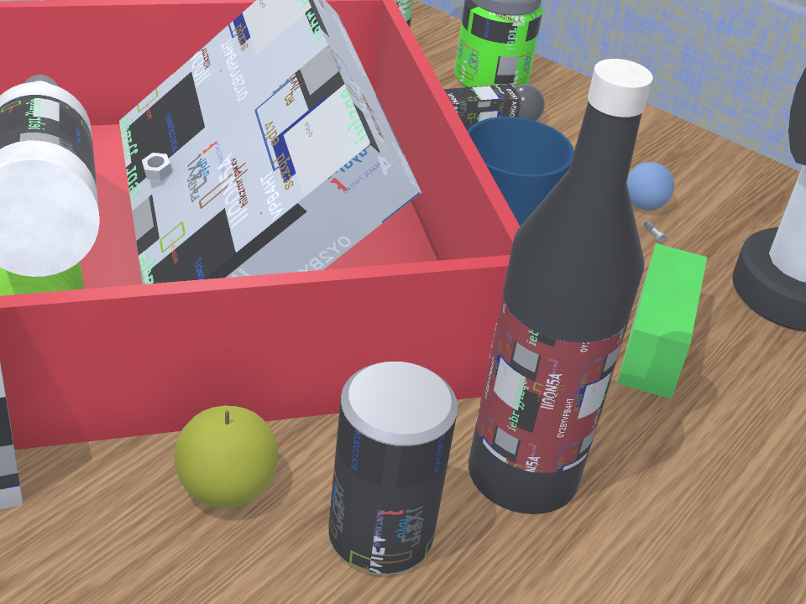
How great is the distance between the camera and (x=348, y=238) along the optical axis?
786 millimetres

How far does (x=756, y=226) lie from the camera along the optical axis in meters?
1.04

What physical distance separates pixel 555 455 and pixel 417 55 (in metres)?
0.40

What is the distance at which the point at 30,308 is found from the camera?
0.68 meters

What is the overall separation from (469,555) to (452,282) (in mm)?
174

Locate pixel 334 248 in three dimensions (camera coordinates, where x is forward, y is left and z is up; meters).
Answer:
(0.789, 0.047, 0.036)

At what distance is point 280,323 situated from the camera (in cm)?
73.7

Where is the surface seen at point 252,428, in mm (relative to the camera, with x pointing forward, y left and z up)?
(708, 92, -77)

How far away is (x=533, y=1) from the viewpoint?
1114 millimetres

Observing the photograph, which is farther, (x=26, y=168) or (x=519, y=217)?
(x=519, y=217)

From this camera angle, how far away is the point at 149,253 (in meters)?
0.84

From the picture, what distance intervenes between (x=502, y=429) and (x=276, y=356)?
0.509 ft

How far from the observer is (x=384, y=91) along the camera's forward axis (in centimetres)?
106.0

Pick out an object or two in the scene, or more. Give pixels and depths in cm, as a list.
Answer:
- can [390, 466]: 63.7 cm
- nut [155, 162]: 88.0 cm

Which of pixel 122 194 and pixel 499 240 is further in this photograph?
pixel 122 194

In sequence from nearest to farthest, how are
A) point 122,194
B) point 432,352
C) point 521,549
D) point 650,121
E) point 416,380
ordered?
point 416,380 < point 521,549 < point 432,352 < point 122,194 < point 650,121

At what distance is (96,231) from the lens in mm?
719

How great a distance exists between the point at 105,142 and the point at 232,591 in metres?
0.50
